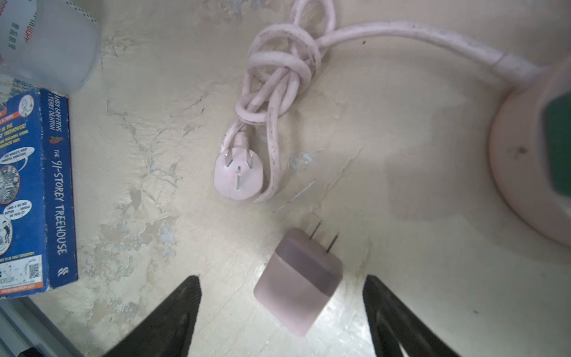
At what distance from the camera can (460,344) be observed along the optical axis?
0.380 feet

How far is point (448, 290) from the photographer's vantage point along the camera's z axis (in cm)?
11.9

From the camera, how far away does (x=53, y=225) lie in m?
0.200

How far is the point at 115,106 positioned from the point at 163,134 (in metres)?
0.073

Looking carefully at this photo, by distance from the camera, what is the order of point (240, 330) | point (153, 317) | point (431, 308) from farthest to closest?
point (240, 330)
point (431, 308)
point (153, 317)

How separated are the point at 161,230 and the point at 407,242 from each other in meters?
0.197

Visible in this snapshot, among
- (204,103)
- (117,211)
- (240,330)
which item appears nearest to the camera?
(240,330)

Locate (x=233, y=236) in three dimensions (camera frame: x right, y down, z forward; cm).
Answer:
(-4.0, 4.5, 16.2)

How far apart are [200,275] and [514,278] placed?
0.206 meters

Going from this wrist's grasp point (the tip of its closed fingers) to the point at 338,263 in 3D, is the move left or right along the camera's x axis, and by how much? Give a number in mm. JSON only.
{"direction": "right", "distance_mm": 37}

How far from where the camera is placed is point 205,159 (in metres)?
0.174

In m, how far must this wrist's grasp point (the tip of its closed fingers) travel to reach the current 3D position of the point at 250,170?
0.071

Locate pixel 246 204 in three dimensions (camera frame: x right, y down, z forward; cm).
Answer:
(-2.9, 2.1, 16.0)

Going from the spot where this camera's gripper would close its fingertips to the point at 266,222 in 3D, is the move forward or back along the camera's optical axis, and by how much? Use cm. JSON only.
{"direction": "forward", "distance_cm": 6.0}

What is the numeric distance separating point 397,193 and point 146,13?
283 mm

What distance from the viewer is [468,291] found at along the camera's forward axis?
4.58 inches

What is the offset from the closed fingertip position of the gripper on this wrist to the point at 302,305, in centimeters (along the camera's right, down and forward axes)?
(1.3, 2.0, 2.3)

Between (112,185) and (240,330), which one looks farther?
(112,185)

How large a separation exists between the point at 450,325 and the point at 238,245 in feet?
0.471

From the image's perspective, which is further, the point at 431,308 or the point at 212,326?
the point at 212,326

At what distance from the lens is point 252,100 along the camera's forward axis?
14.3 centimetres

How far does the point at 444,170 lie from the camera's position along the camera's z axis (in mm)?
124

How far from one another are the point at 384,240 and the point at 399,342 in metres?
0.069

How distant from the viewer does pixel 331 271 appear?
0.375 feet

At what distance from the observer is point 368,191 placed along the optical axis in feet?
0.444

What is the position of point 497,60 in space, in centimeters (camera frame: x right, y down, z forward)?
(11.5, -5.8, 10.7)

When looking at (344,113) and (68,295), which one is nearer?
(344,113)
